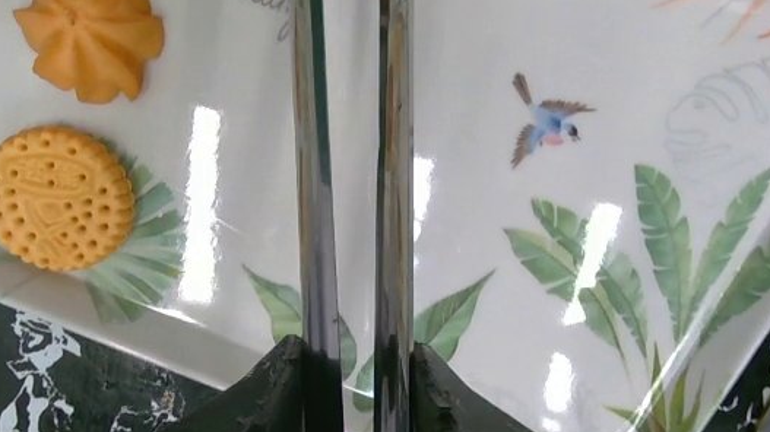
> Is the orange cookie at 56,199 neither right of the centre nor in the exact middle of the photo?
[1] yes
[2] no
[1] yes
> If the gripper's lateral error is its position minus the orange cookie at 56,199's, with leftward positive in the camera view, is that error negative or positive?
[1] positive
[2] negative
[2] negative
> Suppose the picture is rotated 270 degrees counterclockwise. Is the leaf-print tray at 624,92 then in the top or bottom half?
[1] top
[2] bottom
[2] bottom
